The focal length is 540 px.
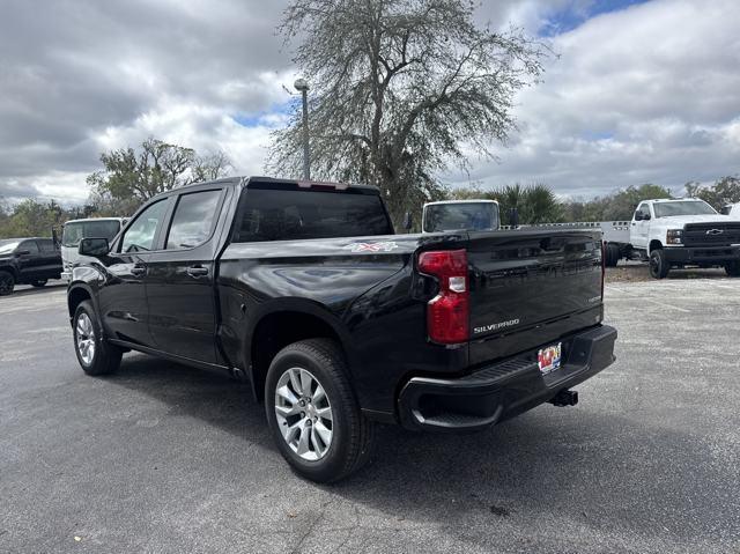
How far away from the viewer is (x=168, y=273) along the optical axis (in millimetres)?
4297

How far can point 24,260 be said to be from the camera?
17.5m

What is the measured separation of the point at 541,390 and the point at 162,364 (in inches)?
188

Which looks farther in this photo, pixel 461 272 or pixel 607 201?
pixel 607 201

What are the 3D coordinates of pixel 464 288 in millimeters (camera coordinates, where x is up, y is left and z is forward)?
(-57, -467, 2680)

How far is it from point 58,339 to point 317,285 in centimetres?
689

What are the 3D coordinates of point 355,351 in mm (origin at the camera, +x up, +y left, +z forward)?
(-401, 78, 2934)

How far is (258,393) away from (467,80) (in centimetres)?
1588

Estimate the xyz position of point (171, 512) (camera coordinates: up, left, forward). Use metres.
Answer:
(-1.29, 1.08, 2.96)

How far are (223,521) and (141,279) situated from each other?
8.27 ft

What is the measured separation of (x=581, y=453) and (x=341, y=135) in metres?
14.9

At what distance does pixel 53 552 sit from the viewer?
263cm

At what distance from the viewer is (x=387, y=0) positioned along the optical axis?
16422 mm

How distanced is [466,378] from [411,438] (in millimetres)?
1386

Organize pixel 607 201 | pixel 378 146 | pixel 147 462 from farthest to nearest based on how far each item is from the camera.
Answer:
pixel 607 201
pixel 378 146
pixel 147 462

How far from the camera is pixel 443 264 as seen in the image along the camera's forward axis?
105 inches

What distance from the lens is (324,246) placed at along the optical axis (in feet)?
10.4

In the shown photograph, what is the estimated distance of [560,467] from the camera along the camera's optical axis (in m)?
3.33

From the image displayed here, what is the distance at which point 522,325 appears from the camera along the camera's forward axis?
3041 millimetres

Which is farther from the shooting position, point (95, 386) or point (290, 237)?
point (95, 386)

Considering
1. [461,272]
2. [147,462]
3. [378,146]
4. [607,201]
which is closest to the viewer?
[461,272]

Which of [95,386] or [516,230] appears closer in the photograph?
[516,230]

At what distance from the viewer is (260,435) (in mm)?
4023
